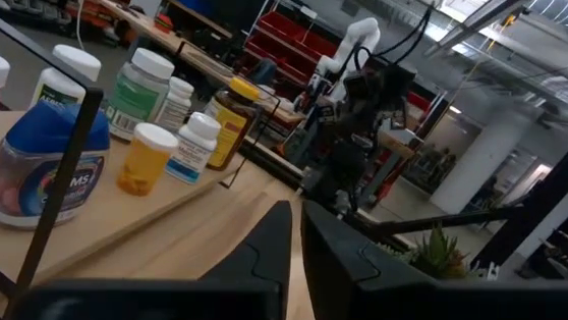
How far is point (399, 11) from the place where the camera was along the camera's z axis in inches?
176.31

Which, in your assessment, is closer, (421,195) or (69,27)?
(69,27)

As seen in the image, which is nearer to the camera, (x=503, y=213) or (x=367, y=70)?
(x=367, y=70)

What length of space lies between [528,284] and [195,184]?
1.386 feet

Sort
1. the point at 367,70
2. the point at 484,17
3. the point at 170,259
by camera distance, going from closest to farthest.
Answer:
the point at 170,259 < the point at 367,70 < the point at 484,17

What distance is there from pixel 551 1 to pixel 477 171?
6.933ft

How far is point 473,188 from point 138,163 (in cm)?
513.9

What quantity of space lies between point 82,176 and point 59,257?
5.9cm

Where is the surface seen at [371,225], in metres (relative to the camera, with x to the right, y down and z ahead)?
(0.198, 0.150, 0.760)

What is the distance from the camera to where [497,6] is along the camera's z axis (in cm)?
307.3

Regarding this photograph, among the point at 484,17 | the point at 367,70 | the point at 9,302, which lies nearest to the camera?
the point at 9,302

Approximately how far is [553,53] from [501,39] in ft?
1.86

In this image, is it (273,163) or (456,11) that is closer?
(273,163)

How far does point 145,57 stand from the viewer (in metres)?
0.39

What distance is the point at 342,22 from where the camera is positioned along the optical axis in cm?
456.5

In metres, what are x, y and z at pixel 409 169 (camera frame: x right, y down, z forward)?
(1.788, 0.138, 4.766)

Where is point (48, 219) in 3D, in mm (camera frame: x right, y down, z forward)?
(-133, 34, 179)

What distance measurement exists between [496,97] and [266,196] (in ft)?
16.23

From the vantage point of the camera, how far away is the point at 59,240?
237 mm

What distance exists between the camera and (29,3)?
3.27 m

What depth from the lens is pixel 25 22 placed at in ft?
10.87

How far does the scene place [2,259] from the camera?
20.0cm

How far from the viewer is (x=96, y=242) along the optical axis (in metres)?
0.26
